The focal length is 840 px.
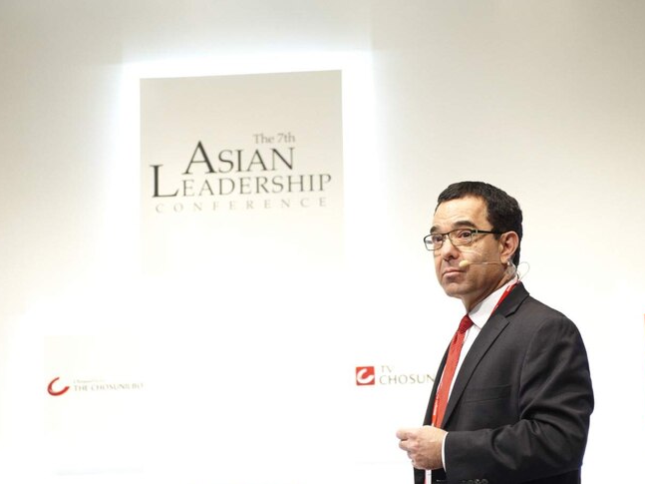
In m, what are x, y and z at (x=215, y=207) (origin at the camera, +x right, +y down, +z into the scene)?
(-0.49, -0.16, 3.84)

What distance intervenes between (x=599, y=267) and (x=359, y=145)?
1.22 metres

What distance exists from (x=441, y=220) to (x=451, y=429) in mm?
575

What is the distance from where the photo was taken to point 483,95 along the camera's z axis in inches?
152

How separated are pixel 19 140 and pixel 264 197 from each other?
1.21 metres

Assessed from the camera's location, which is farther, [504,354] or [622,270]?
[622,270]

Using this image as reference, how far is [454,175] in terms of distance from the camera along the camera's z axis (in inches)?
151

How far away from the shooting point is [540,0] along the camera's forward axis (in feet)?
12.8

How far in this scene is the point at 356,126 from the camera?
3.90 metres

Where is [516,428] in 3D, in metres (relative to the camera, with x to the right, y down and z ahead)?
(0.45, 0.43, 1.94)

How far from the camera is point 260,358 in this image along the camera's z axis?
3.72 meters

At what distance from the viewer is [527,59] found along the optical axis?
12.7 ft

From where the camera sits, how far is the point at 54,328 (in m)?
3.86

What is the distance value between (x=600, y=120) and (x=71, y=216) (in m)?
2.49

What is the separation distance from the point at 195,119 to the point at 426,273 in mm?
1268

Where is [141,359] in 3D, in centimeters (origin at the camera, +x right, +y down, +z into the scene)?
(-81, 52, 375)

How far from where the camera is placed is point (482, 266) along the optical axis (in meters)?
2.25

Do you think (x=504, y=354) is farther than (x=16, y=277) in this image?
No

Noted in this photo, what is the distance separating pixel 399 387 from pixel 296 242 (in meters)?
0.79

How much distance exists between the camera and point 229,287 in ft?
12.4

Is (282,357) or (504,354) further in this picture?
(282,357)
